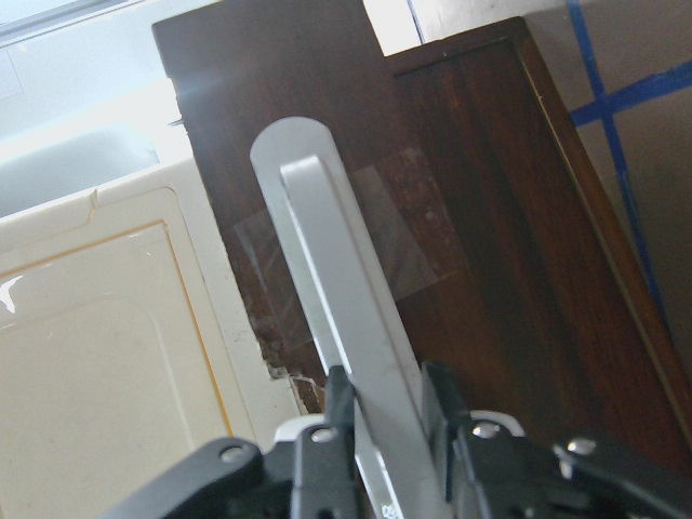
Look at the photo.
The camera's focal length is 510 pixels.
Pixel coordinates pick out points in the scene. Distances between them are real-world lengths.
A straight line from the point at 417,172 to the point at 189,424 would be 0.19 m long.
Checking the point at 245,455 against the point at 417,172, the farther from the camera turns out to be the point at 417,172.
Measured from the camera, the point at 596,400 sits behind the point at 264,64 by 0.10 m.
For the point at 310,77 versus the point at 677,345, the deeper object is the point at 677,345.
